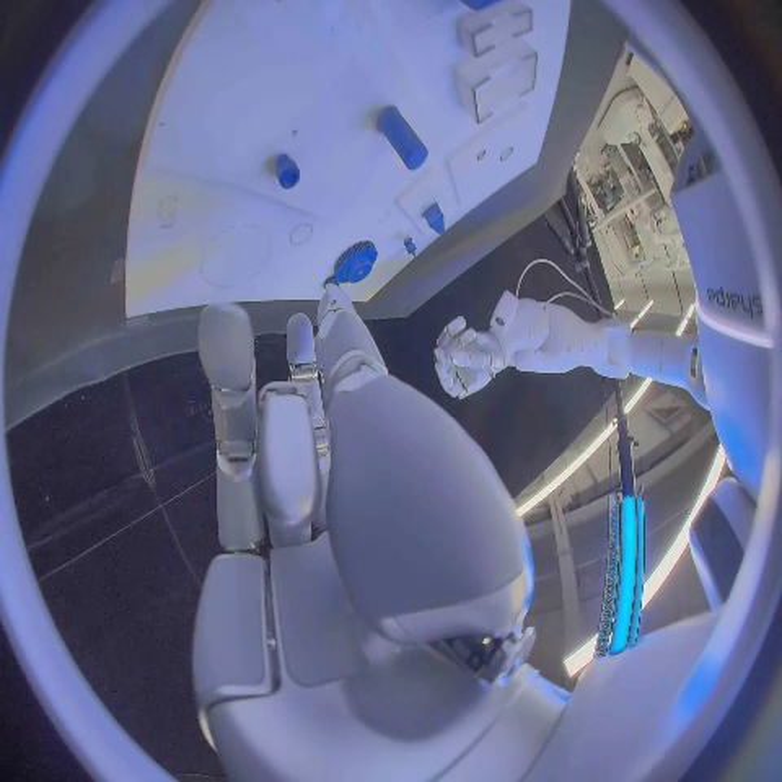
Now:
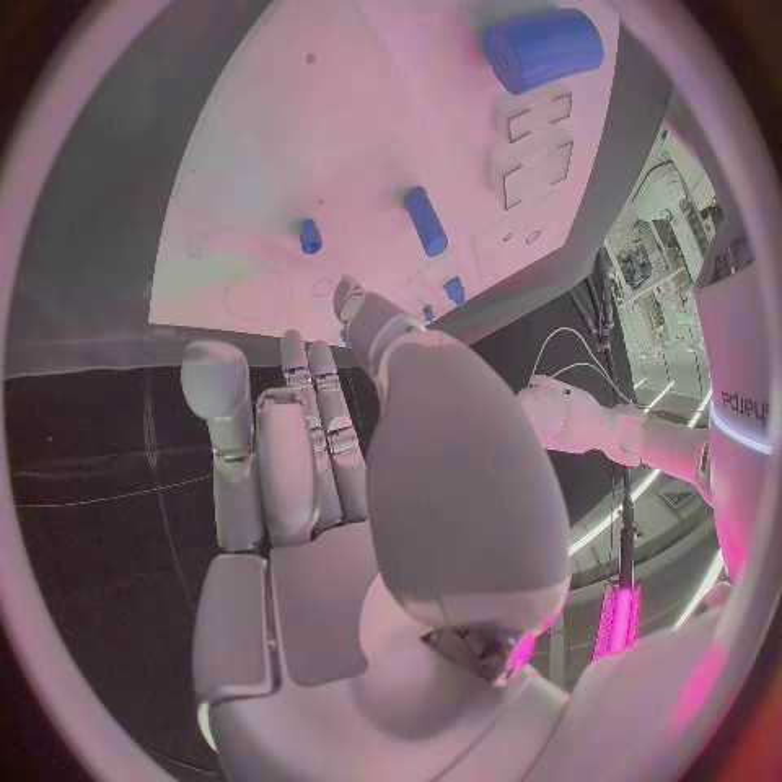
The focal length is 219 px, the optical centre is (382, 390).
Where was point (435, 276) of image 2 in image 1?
[414, 204]
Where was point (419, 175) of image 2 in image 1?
[390, 94]
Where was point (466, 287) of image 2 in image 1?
[445, 214]
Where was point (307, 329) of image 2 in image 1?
[287, 290]
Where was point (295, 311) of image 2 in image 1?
[276, 266]
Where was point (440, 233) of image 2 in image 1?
[419, 145]
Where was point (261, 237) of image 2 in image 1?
[234, 184]
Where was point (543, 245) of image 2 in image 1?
[516, 162]
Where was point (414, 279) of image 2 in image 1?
[393, 210]
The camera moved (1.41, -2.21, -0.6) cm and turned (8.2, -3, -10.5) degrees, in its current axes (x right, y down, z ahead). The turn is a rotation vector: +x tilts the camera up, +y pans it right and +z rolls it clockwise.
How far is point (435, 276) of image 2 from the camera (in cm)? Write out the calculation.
Same point in image 1: (414, 204)
Lens distortion: too large to triangulate
Depth by eye ≈ 25.2 cm
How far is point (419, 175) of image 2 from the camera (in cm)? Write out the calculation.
Same point in image 1: (390, 94)
Lens distortion: too large to triangulate
Depth by eye ≈ 12.6 cm
